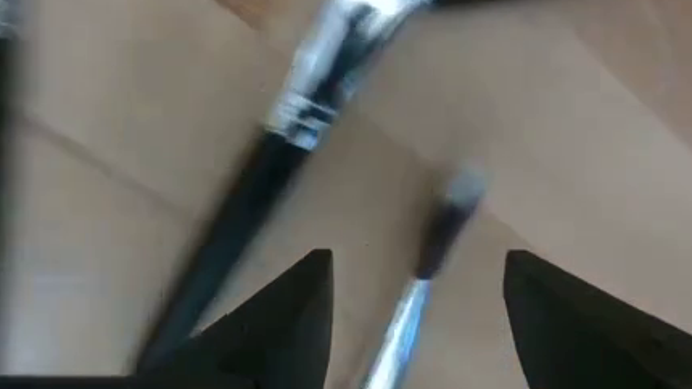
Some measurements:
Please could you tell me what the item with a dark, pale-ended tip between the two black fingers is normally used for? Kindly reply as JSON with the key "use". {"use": "applying paint or makeup"}
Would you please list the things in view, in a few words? Brushes, black gripper fingers, tan surface
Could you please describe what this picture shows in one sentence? A blurry close-up shows brushes with black and silver parts lying on a tan surface, with two black gripper fingers at the bottom edge.
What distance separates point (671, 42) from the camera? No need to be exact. 12 centimeters
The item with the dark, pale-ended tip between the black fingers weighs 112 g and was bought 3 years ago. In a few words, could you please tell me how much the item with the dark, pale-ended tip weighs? 112 g
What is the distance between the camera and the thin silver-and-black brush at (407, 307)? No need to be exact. 14 centimeters
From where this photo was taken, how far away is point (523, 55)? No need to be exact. 12 centimeters
